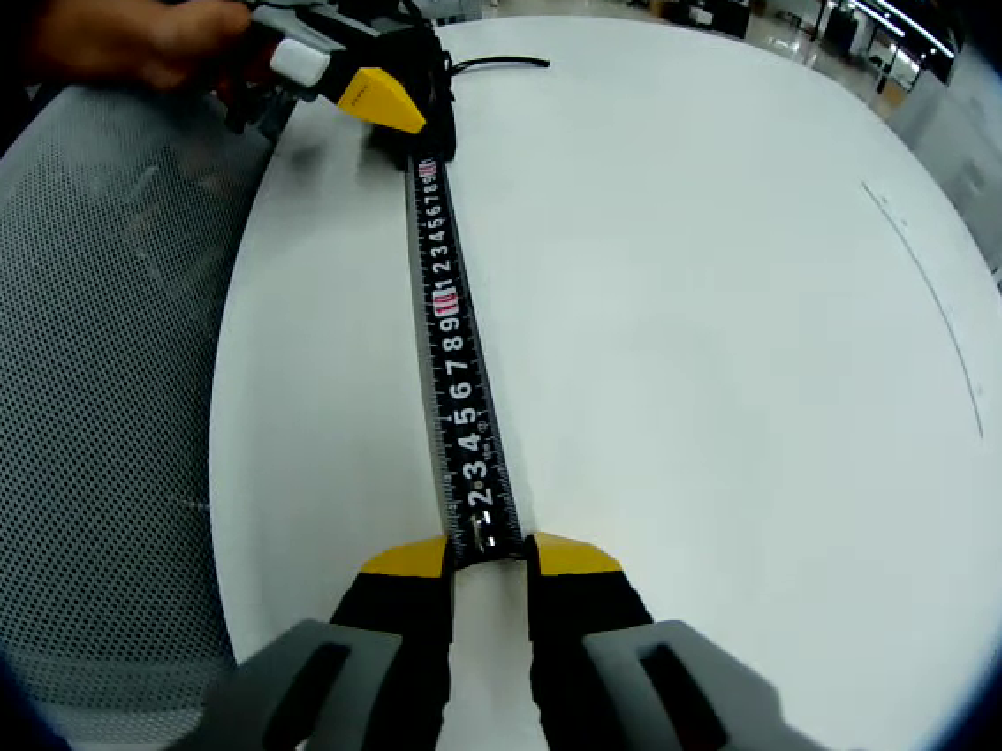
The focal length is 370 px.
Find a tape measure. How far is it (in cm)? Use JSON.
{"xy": [478, 506], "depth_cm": 11.5}
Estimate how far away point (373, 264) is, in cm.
18.4
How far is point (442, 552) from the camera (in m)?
0.095
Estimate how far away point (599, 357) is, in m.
0.154
